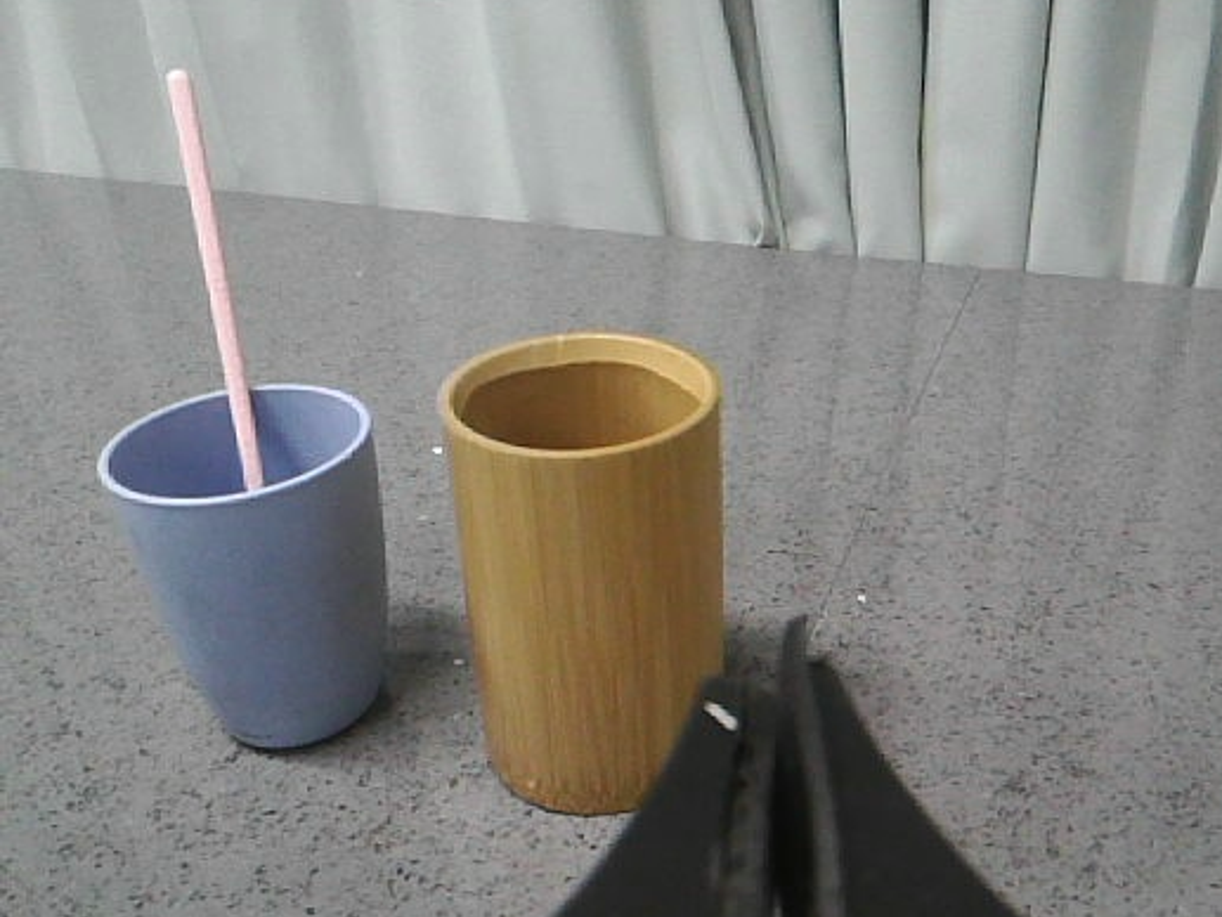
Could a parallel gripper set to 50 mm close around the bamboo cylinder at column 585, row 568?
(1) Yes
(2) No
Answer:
2
